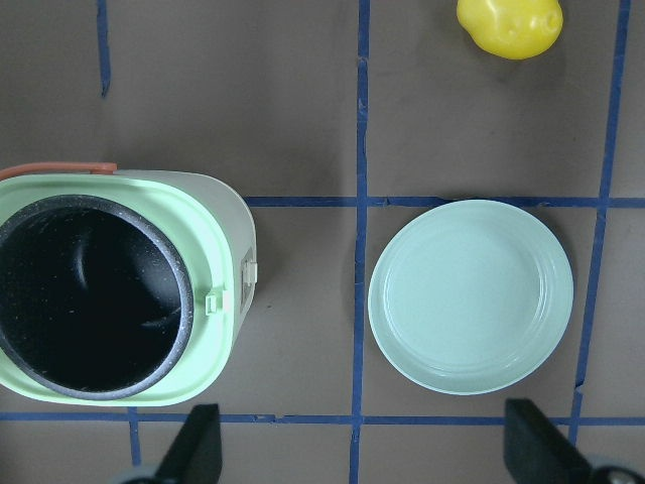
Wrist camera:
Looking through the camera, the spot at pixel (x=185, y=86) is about 44.8 centimeters away.
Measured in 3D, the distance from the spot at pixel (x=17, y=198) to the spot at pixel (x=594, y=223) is 50.1 centimeters.
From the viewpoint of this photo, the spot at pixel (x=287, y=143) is 45.8 centimeters away.
